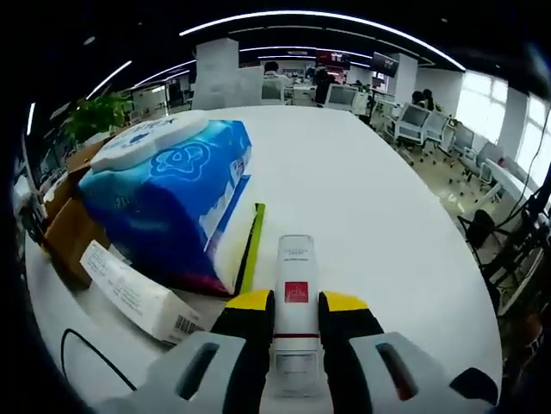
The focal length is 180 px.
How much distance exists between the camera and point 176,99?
163.11 inches

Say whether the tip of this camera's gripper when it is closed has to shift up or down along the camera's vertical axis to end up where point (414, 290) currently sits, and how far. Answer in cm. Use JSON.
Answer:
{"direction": "down", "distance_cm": 2.5}

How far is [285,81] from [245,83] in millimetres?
1759

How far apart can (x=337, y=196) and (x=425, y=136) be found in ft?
9.871

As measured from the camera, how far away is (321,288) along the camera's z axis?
14.6cm

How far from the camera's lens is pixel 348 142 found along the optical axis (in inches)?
16.35

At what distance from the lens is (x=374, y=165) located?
33.1 cm

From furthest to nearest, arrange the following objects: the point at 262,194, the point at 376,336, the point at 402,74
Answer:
the point at 402,74 > the point at 262,194 > the point at 376,336

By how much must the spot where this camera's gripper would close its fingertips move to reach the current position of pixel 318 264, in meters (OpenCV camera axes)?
(0.018, -0.004, 0.038)

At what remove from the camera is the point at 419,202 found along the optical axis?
0.244m

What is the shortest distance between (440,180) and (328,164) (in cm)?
277.3

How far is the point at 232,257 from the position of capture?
0.445 ft

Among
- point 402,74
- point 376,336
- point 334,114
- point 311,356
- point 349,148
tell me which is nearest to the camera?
point 376,336

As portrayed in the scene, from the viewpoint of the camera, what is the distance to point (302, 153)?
13.74 inches

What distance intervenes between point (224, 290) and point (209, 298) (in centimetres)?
2.6

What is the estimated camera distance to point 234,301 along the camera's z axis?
91mm

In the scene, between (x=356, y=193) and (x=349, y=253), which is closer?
(x=349, y=253)

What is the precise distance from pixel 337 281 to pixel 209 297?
0.116 m

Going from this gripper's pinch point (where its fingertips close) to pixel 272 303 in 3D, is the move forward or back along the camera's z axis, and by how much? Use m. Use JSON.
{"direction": "back", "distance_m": 0.022}

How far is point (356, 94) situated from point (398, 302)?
2914mm

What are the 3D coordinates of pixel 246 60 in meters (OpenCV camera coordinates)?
(-1.261, -4.524, 4.015)

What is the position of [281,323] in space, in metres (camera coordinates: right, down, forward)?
(-0.004, 0.070, 0.096)

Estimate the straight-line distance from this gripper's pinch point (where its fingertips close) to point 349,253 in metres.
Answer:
0.071

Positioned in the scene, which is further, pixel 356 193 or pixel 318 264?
pixel 356 193

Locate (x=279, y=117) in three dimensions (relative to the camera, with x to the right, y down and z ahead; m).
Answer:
(-0.032, -0.336, 0.602)

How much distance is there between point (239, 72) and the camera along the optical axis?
819 millimetres

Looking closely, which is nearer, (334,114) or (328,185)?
(328,185)
